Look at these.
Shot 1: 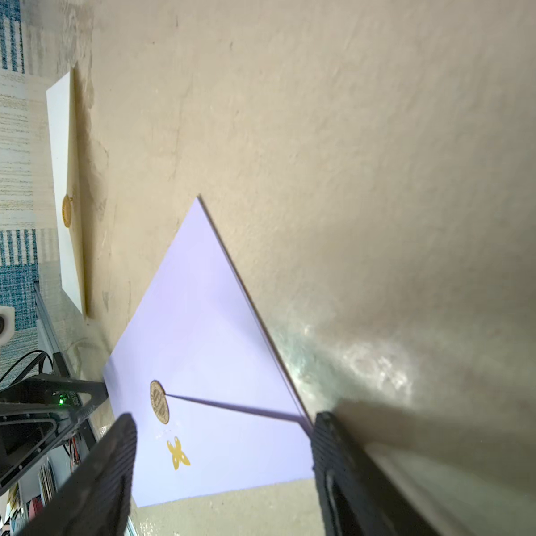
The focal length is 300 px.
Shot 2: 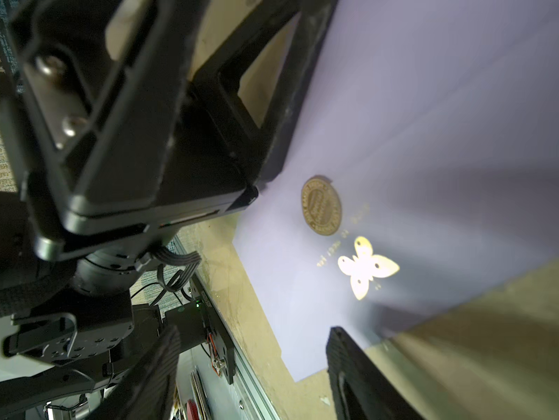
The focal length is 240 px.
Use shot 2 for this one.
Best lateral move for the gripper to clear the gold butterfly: left.
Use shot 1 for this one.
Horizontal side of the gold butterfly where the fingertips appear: right
